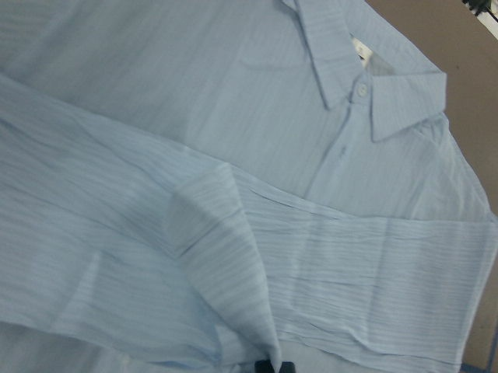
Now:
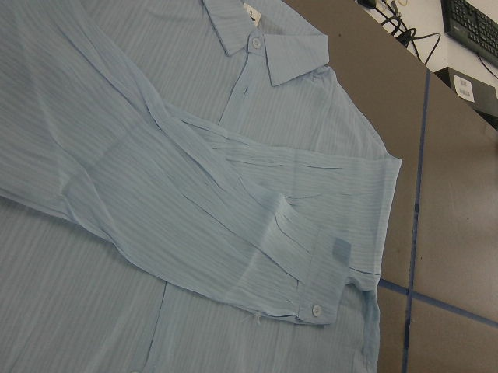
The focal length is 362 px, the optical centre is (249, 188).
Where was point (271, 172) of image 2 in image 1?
[357, 248]
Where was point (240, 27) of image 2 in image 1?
[346, 71]
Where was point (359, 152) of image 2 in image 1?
[459, 216]
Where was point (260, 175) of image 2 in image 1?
[345, 253]
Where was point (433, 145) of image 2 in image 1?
out of view
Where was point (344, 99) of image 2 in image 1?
[452, 152]
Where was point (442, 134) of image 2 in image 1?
out of view
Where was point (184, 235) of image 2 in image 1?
hidden
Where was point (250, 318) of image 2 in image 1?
out of view
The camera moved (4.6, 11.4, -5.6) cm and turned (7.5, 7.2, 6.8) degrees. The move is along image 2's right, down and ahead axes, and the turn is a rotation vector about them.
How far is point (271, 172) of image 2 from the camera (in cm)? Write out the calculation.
Match in image 1: (357, 248)
Lens distortion: small
With the camera's turn undone = (357, 248) rotated by (-7.5, -7.2, -6.8) degrees = (320, 285)
Shift in y = 285 - 172 = 113 px
Pixels from centre = 285 - 188 = 97 px
Depth = (focal length * move down - pixels from centre * move ahead) / shift = (362 * 11.4 - 97 * (-5.6)) / 113 = (4126.8 - (-543.2)) / 113 = 4670 / 113 = 41.3 cm
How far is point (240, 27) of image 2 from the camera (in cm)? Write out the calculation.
Match in image 1: (346, 71)
Lens distortion: small
With the camera's turn undone = (346, 71) rotated by (-7.5, -7.2, -6.8) degrees = (285, 116)
Shift in y = 116 - 27 = 89 px
Pixels from centre = 116 - 188 = -72 px
Depth = (focal length * move down - pixels from centre * move ahead) / shift = (362 * 11.4 - (-72) * (-5.6)) / 89 = (4126.8 - 403.2) / 89 = 3723.6 / 89 = 41.8 cm
